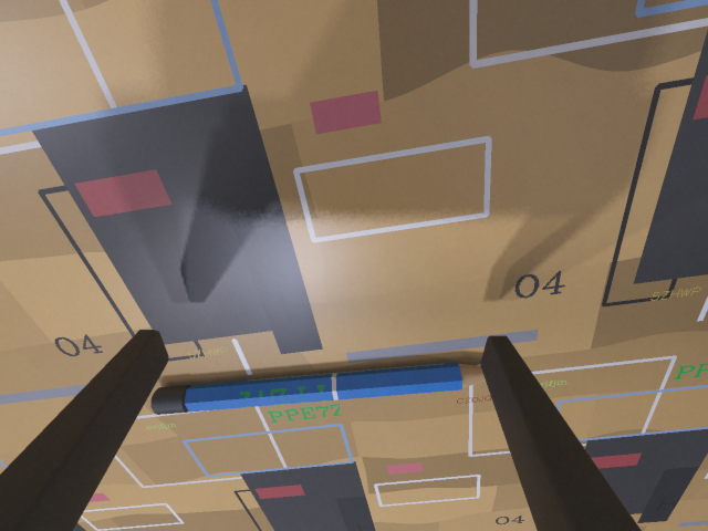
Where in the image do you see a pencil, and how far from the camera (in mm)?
(315, 387), 134 mm

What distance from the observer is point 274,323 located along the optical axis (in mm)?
128

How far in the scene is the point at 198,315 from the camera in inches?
4.96

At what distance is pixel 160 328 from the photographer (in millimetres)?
129

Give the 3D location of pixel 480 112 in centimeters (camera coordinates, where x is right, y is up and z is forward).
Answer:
(3.1, 3.8, 9.2)

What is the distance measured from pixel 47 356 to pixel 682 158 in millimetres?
214

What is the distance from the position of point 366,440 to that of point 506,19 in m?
0.159

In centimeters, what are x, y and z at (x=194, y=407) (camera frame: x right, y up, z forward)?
(-6.0, -5.3, 13.8)

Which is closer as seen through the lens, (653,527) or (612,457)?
(612,457)

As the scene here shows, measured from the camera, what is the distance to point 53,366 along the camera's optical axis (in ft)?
0.456

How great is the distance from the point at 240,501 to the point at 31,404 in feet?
0.353

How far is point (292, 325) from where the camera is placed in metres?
0.129

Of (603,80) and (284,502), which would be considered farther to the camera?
(284,502)

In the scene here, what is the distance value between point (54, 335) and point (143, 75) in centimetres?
10.0

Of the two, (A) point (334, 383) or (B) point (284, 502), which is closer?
(A) point (334, 383)

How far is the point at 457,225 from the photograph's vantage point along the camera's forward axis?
4.26 inches

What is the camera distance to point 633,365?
14.0cm

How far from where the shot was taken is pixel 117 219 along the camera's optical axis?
0.107m
